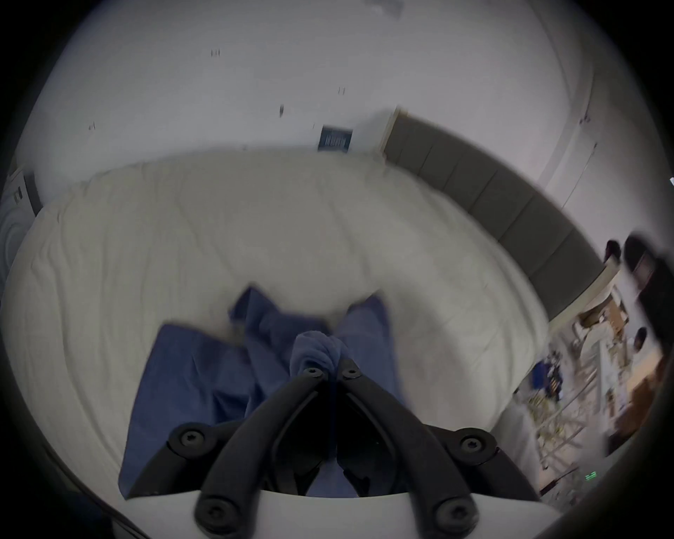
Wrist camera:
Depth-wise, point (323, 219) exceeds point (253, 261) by 12.3 centimeters.
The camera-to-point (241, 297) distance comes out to 24.1 centimeters.
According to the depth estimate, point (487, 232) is 56.0 centimeters from the camera.
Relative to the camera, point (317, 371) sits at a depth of 8.9 centimeters.
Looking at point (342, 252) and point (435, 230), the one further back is point (435, 230).
